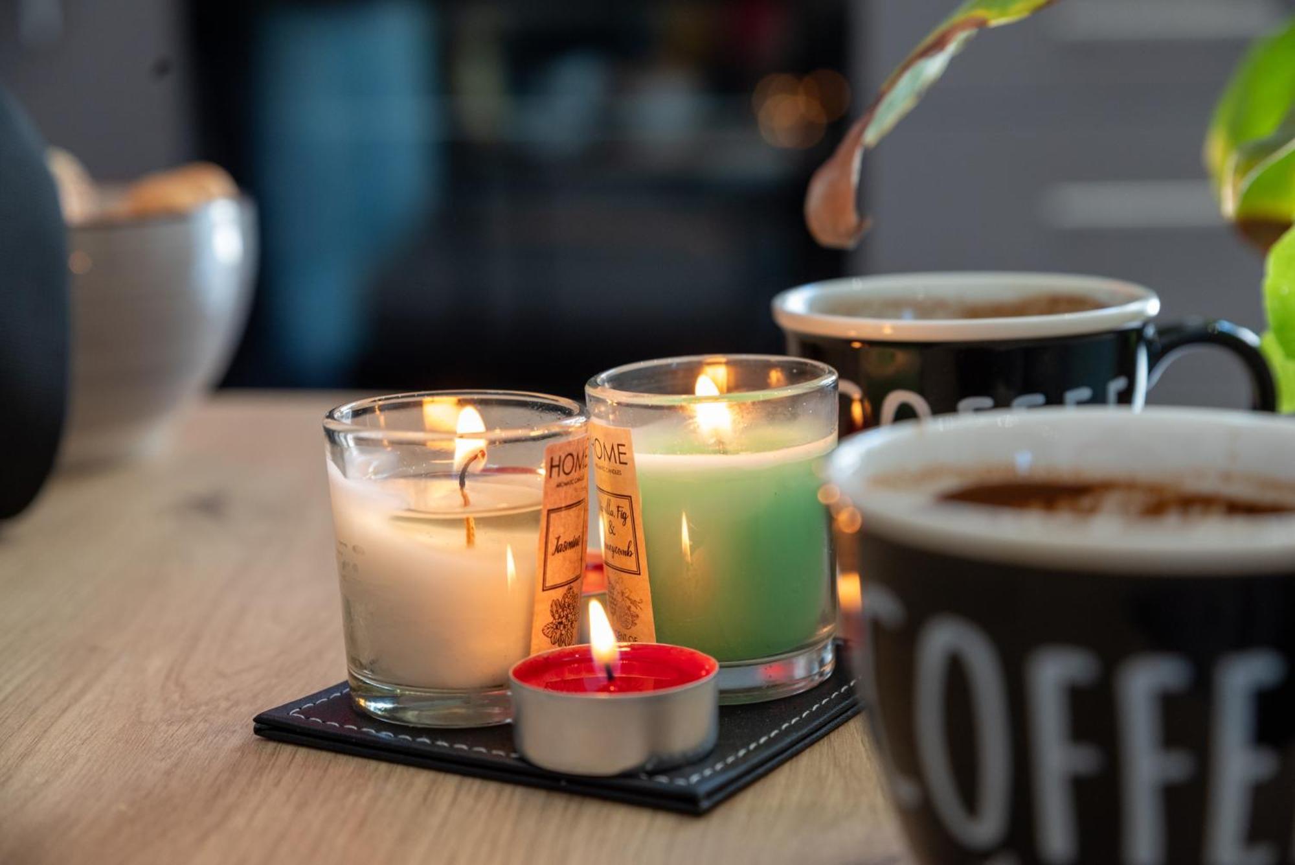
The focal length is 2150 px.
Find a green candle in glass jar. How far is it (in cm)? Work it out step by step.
Location: (728, 510)
Opposite edges: (694, 357), (769, 697)
Apparent size = √((769 − 694)² + (697 − 357)²) = 348 px
Physical size ≈ 7.0 cm
Depth = focal length × physical size / apparent size = 2150 × 7.0 / 348 = 43.2 cm
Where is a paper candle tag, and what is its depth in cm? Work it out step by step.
Location: (623, 535)
Opposite edges: (607, 426), (636, 641)
Apparent size = √((636 − 607)² + (641 − 426)²) = 217 px
Physical size ≈ 4.4 cm
Depth = focal length × physical size / apparent size = 2150 × 4.4 / 217 = 43.6 cm
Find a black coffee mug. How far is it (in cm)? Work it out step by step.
Location: (990, 346)
Opposite edges: (788, 338), (1262, 357)
Apparent size = √((1262 − 788)² + (357 − 338)²) = 474 px
Physical size ≈ 10.2 cm
Depth = focal length × physical size / apparent size = 2150 × 10.2 / 474 = 46.3 cm
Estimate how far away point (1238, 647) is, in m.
0.321
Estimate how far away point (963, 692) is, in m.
0.334
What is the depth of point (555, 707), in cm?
39.4
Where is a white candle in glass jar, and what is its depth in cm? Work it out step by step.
Location: (438, 575)
Opposite edges: (435, 477), (438, 689)
Apparent size = √((438 − 435)² + (689 − 477)²) = 212 px
Physical size ≈ 4.2 cm
Depth = focal length × physical size / apparent size = 2150 × 4.2 / 212 = 42.6 cm
